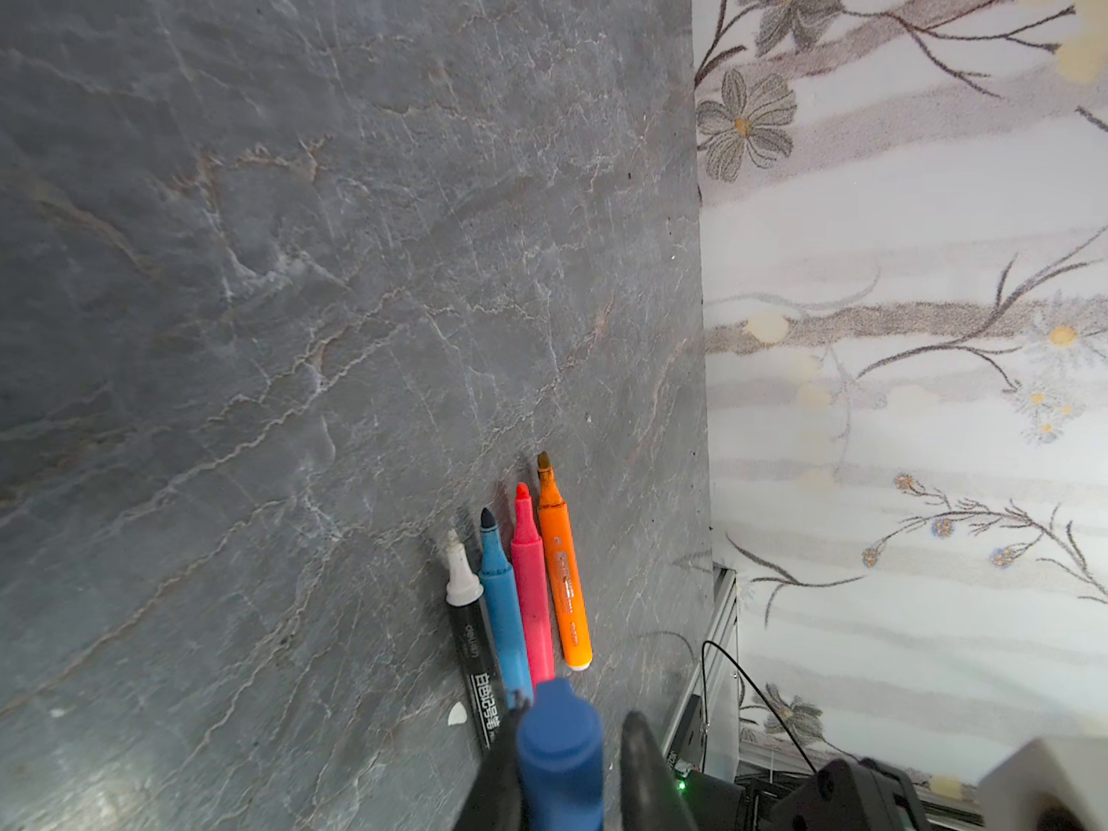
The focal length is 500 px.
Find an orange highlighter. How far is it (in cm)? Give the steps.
Pixel: (555, 525)
Edges: (542, 453), (580, 670)
Size in the image = √((580 - 542)² + (670 - 453)²) = 220 px
Real size ≈ 11.9 cm
Distance from the camera = focal length · real size / size in the image = 500 · 11.9 / 220 = 27.0 cm
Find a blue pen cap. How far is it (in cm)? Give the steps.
Pixel: (560, 731)
Edges: (523, 788), (603, 788)
Size in the image = 603 - 523 = 80 px
Real size ≈ 1.1 cm
Distance from the camera = focal length · real size / size in the image = 500 · 1.1 / 80 = 6.9 cm
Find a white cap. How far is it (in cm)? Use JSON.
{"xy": [466, 588], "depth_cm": 19.3}
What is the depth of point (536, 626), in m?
0.236
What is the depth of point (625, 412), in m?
0.352
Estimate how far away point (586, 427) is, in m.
0.302
